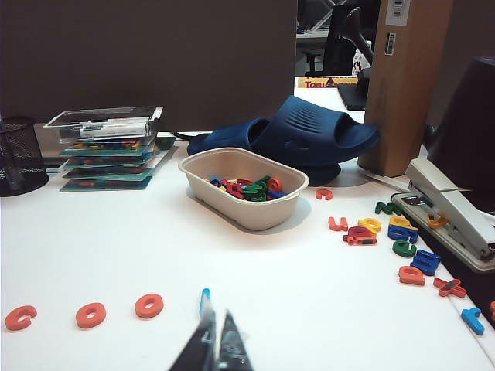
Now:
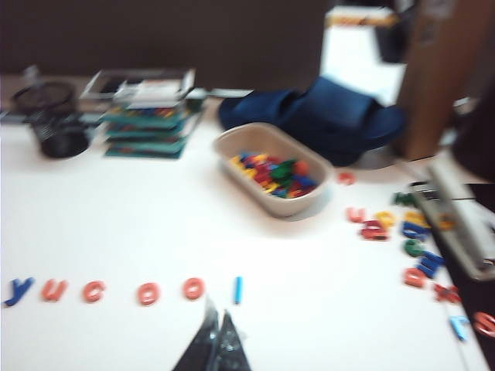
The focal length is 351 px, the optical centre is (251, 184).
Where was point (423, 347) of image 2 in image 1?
[436, 346]
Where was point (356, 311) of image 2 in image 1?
[350, 314]
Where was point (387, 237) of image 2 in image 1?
[374, 241]
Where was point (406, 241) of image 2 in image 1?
[395, 243]
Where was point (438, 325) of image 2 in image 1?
[448, 320]
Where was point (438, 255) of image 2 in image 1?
[433, 253]
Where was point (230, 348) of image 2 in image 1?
on the gripper
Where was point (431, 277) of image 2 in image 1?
[430, 273]
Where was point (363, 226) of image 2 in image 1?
[348, 233]
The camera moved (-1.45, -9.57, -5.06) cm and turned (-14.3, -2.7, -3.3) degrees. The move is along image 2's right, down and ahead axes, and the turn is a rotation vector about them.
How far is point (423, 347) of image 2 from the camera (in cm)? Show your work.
In image 1: (436, 346)
Lens distortion: small
Corrected for the turn = (436, 346) rotated by (14.3, 2.7, 3.3) degrees = (435, 261)
Shift in y = 261 − 347 = -86 px
Pixels from centre = 261 − 184 = 77 px
Depth = (focal length × move down − pixels from centre × move ahead) / shift = (351 × (-9.57) − 77 × (-5.06)) / (-86) = (-3359.07 − (-389.62)) / (-86) = -2969.45 / (-86) = 34.5 cm
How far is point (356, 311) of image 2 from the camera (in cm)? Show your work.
In image 1: (350, 314)
Lens distortion: small
Corrected for the turn = (350, 314) rotated by (14.3, 2.7, 3.3) degrees = (357, 228)
Shift in y = 228 − 311 = -83 px
Pixels from centre = 228 − 184 = 44 px
Depth = (focal length × move down − pixels from centre × move ahead) / shift = (351 × (-9.57) − 44 × (-5.06)) / (-83) = (-3359.07 − (-222.64)) / (-83) = -3136.43 / (-83) = 37.8 cm
